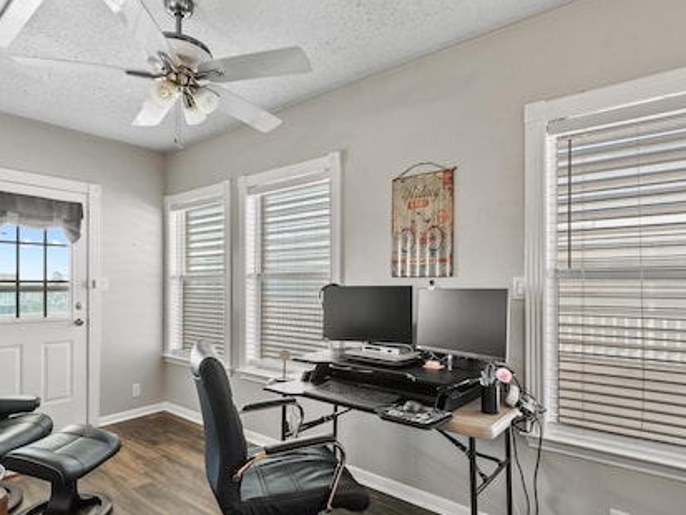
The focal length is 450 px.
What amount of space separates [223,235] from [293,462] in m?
2.51

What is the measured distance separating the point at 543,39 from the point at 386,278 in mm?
1520

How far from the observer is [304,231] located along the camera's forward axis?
11.3ft

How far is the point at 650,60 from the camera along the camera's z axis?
2057 millimetres

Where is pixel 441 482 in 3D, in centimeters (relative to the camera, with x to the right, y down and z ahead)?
(57, 131, 253)

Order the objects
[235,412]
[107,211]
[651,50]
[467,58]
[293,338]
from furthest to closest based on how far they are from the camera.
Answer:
[107,211], [293,338], [467,58], [651,50], [235,412]

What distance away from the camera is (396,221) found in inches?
112

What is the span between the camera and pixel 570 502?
6.90 ft

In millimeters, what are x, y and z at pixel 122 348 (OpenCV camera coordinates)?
(-2133, 882, 4210)

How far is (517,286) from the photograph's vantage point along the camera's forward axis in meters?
2.33

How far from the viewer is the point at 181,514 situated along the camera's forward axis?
247 cm

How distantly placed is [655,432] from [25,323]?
4.33 meters

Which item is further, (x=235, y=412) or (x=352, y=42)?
(x=352, y=42)

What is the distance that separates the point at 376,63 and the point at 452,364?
187 cm

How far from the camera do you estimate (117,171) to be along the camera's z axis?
4273mm

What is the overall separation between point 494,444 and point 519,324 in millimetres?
655

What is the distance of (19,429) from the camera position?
2457 millimetres

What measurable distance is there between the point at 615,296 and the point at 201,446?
10.2 ft

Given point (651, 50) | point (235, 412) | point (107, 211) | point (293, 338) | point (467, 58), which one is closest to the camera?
point (235, 412)

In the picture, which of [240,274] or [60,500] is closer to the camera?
[60,500]

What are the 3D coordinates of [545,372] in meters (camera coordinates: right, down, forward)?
(1.01, 0.58, 2.23)

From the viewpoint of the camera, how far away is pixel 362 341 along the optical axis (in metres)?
2.63
